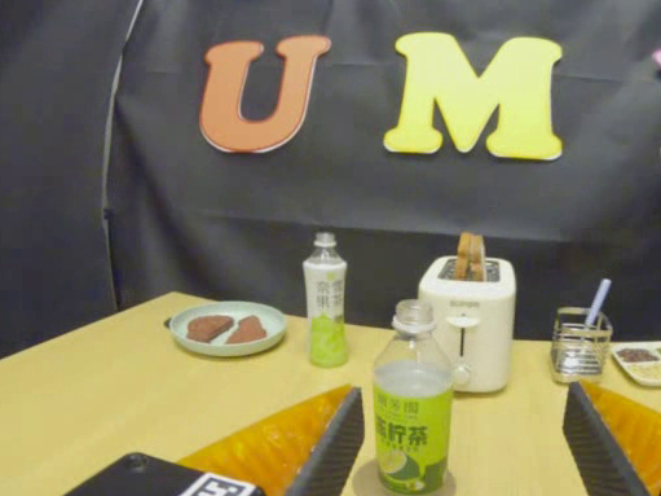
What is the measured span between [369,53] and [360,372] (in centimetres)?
65.9

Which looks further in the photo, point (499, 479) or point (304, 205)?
point (304, 205)

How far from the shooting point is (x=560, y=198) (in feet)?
2.101

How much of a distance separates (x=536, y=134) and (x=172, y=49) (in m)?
0.932

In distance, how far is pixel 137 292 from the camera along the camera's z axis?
101.5 centimetres

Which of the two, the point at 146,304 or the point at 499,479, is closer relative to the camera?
the point at 499,479

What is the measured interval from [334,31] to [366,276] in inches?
22.79

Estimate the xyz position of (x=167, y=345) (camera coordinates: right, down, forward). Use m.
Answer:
(-0.279, 0.177, 0.628)

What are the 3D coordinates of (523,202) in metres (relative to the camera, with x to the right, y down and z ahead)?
(0.333, -0.091, 0.667)

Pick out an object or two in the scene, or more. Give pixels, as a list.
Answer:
- breakfast table [69,399]

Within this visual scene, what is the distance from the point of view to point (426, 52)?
69.7 centimetres

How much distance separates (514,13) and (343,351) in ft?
2.473

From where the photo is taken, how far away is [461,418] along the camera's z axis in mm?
434

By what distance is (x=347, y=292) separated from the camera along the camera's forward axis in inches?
31.78

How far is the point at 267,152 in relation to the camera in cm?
84.3

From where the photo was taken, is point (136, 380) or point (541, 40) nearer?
point (136, 380)

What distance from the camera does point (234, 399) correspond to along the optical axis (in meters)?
0.468

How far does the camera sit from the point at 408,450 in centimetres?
28.1
